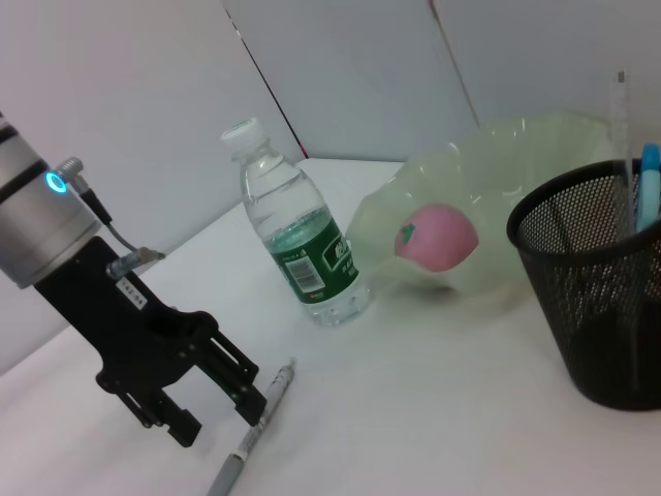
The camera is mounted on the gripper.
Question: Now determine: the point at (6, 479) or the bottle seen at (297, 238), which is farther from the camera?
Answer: the point at (6, 479)

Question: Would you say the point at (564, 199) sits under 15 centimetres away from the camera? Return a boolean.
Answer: false

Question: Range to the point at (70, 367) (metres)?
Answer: 0.710 metres

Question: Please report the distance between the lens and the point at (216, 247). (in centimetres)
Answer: 81.9 centimetres

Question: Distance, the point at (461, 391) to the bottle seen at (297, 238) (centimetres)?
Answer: 16.9 centimetres

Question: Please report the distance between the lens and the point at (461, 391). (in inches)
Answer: 15.4 inches

